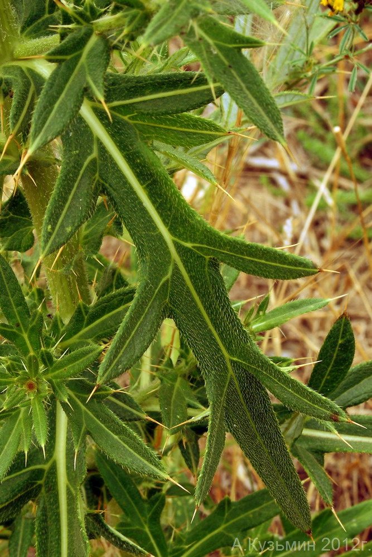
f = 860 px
How far into the scene is the hairy stem near x=71, y=254, counting from the camera? Use cm. Tell me briefly.
The hairy stem near x=71, y=254 has a depth from the camera of 30.0 centimeters.

Grasp planning: width of the hairy stem near x=71, y=254? Use cm. Tell me briefly.
The real width of the hairy stem near x=71, y=254 is roughly 1.4 centimeters.

